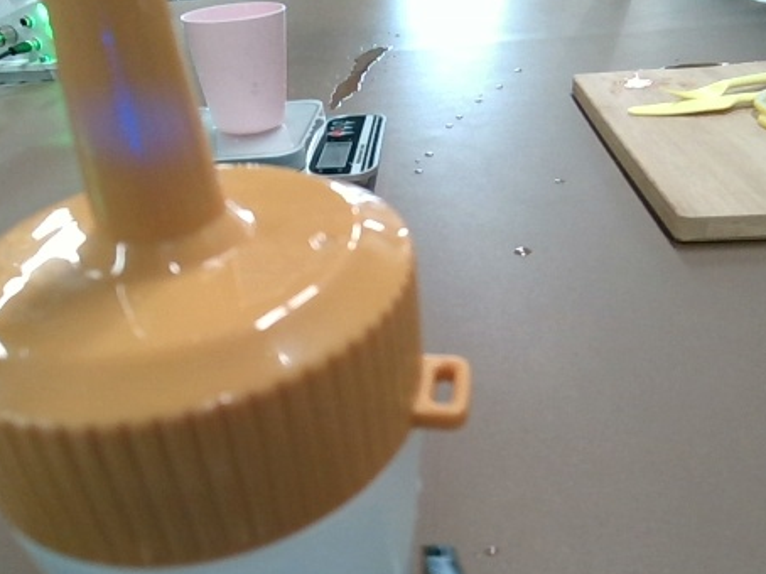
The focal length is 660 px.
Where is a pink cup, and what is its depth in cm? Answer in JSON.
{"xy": [235, 39], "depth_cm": 45.5}
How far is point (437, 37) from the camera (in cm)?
92.4
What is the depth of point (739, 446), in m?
0.250
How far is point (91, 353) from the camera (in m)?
0.067
